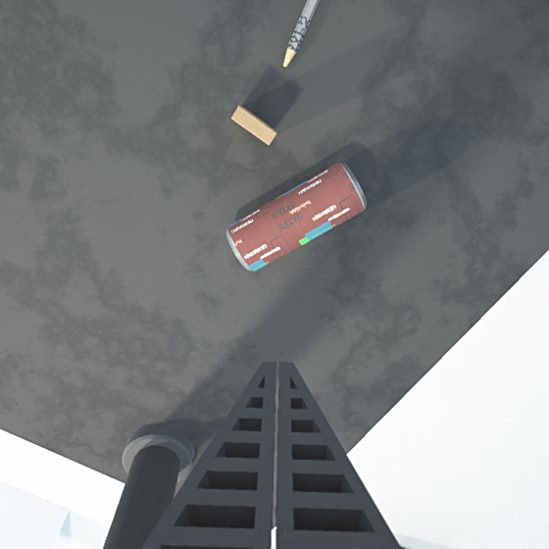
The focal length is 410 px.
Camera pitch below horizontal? about 68 deg
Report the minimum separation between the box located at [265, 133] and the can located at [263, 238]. about 51 mm
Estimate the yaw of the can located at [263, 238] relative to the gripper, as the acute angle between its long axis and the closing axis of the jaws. about 31 deg
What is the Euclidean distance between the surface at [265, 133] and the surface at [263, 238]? about 97 mm
